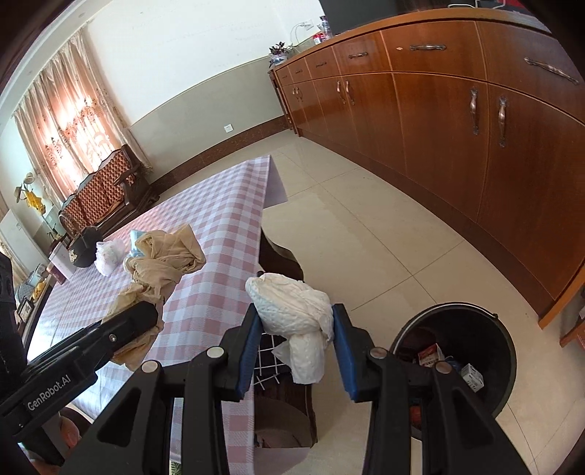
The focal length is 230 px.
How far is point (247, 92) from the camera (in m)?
2.01
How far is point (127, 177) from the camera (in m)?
1.75
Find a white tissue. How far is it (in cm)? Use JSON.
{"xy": [293, 310], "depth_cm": 9.8}
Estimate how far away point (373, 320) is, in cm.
59.3
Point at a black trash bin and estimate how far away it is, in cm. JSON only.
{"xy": [470, 334], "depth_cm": 31.7}
